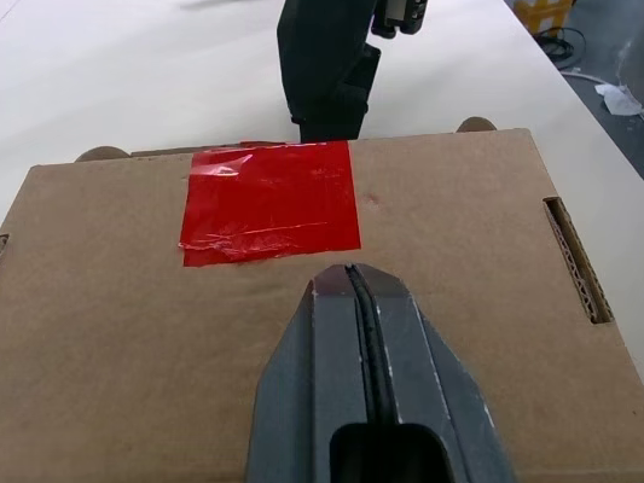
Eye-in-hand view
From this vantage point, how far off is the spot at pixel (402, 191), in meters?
The camera is 0.123 meters from the spot at pixel (402, 191).
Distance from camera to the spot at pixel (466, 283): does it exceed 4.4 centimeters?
Yes.
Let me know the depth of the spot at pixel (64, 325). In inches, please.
Approximately 4.1 inches.
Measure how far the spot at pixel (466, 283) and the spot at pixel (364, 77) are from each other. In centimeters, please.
Straight line: 9.8 centimeters.
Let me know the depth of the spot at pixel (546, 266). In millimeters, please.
The spot at pixel (546, 266) sits about 108 millimeters away.
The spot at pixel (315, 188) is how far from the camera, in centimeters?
Looks like 12.4 centimeters.
